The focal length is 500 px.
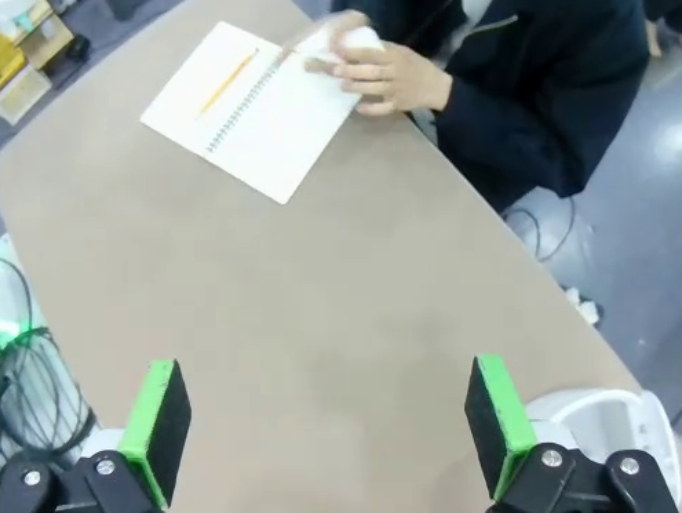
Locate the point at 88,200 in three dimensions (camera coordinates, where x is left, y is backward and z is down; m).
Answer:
(0.383, -0.695, -0.083)

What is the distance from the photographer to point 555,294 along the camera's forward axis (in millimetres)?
599

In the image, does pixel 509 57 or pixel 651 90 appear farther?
pixel 651 90

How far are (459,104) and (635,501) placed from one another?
24.02 inches

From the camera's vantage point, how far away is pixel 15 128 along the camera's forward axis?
1801 millimetres

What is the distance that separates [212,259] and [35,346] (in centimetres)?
43.9

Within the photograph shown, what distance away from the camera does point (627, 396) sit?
43.9 centimetres

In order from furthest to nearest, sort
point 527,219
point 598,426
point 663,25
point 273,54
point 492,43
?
point 663,25
point 527,219
point 273,54
point 492,43
point 598,426

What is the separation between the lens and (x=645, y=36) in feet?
1.61

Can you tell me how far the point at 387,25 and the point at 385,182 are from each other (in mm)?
266

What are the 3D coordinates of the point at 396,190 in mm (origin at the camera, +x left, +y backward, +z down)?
(-72, -651, -85)

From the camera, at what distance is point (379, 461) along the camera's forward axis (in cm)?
57.1

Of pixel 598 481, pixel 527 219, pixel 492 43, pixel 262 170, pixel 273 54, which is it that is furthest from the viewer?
pixel 527 219

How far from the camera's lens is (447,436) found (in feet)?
1.87

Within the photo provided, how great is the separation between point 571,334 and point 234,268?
44.1 centimetres

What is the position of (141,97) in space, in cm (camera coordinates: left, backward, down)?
(32.0, -72.9, -25.0)

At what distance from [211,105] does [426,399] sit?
1.671 feet

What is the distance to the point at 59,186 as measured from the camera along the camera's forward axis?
2.320 feet

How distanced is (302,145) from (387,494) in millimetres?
467

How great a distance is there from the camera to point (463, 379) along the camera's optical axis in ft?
1.92

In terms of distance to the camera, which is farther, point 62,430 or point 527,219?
point 527,219

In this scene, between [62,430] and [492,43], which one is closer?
[492,43]

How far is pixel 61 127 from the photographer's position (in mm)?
735
